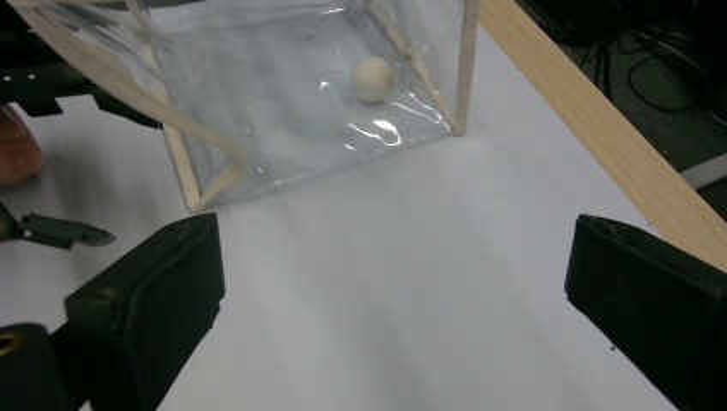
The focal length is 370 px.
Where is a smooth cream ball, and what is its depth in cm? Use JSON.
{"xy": [372, 76], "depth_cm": 36.8}
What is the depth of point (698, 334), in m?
0.06
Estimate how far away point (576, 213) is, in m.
0.32
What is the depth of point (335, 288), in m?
0.27
